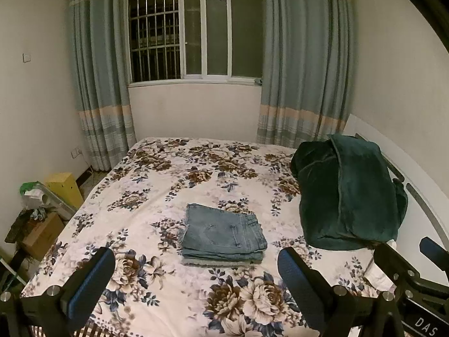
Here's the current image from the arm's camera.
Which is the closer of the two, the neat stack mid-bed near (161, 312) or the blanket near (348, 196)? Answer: The neat stack mid-bed
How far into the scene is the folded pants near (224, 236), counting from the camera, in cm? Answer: 76.5 cm
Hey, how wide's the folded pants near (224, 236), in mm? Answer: 334 mm
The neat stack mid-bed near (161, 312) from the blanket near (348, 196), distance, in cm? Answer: 98.3 cm
